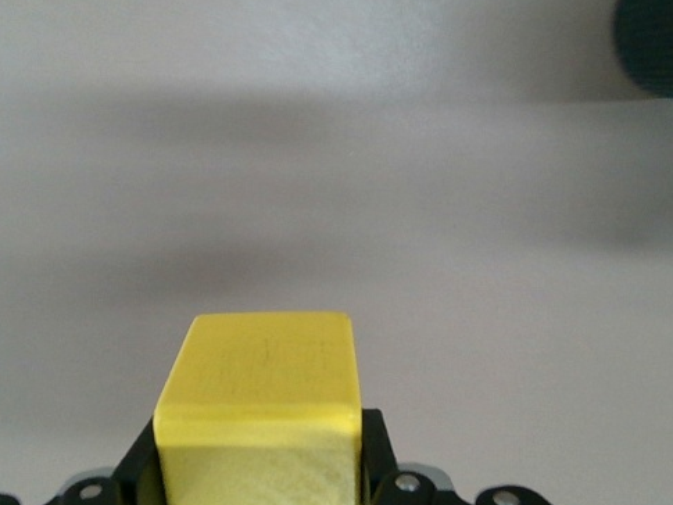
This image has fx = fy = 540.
How much larger is the depth of the surface at [582, 443] than that of the surface at [229, 369]?
Answer: About 31.1 cm.
How far from the camera would you say the surface at [207, 150] is?
Answer: About 36.2 cm.
So how far away from us is the surface at [511, 133] in this picture?
Answer: About 36.7 cm.
What's the camera depth reading for the surface at [229, 297]?
Answer: About 39.6 cm.
